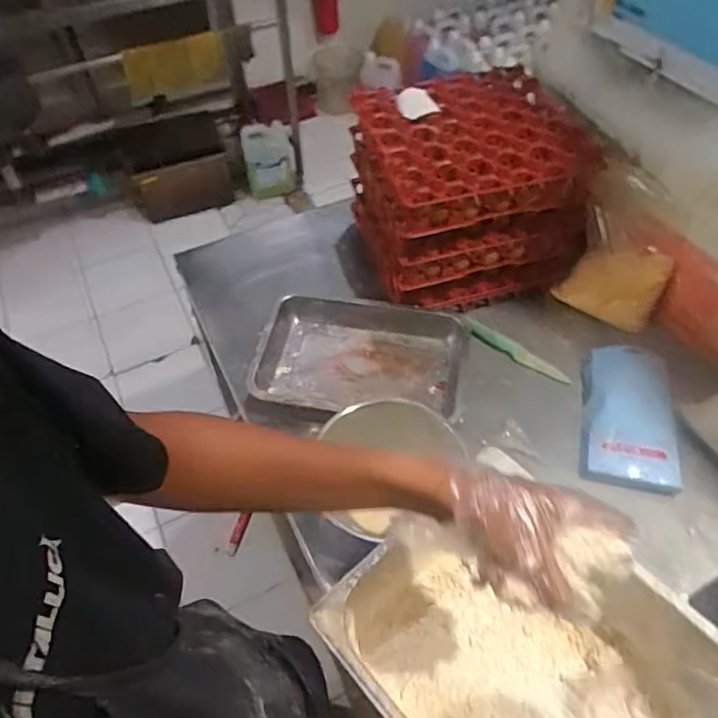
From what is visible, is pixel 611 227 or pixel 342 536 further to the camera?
pixel 611 227

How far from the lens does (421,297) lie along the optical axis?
881mm

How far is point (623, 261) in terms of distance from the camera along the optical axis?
88.0 centimetres

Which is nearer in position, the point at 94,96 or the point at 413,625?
the point at 413,625

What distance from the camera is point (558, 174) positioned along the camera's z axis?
0.776m

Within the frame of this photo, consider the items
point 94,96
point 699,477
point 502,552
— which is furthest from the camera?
point 94,96

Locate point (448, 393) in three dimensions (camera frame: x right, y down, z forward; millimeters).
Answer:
(132, 52, 843)

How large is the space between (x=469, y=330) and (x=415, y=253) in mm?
165

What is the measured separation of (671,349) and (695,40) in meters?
0.452

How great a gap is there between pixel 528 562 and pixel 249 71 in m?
2.382

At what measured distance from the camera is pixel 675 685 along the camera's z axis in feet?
1.863

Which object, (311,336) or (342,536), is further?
(311,336)

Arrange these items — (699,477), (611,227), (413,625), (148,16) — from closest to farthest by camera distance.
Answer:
(413,625) < (699,477) < (611,227) < (148,16)

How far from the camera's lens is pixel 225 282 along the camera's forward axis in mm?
1039

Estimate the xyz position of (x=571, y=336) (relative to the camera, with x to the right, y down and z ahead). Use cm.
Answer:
(34.0, -3.6, 91.1)

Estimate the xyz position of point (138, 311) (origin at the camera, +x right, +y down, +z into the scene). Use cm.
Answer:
(-81.9, -17.8, 211.2)

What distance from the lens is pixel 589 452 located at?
760 millimetres

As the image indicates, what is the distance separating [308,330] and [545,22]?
87.88 inches

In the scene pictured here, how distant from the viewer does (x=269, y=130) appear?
7.659ft

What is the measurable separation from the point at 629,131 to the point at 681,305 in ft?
0.889

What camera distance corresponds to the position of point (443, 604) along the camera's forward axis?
0.653 meters

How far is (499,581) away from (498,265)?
573 mm

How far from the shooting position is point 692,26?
0.810 meters
